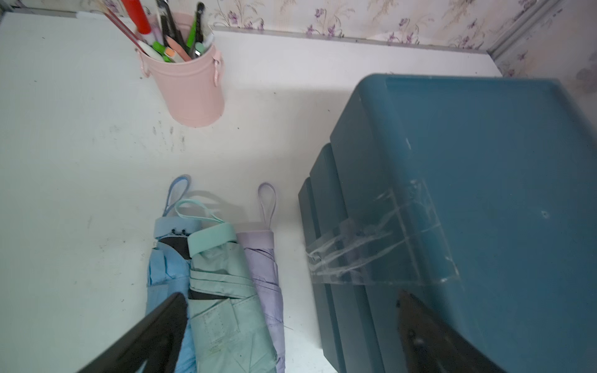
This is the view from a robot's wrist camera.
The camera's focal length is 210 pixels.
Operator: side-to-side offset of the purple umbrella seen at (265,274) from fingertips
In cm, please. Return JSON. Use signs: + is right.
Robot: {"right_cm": -3.7}
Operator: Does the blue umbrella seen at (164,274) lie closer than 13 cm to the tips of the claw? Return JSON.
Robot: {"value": false}
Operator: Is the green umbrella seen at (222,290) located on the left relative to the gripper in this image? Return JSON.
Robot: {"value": true}
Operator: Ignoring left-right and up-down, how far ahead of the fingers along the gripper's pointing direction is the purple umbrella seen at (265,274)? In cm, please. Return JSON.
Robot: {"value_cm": 12.5}
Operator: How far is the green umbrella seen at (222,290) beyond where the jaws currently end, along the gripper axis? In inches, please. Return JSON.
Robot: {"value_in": 3.5}
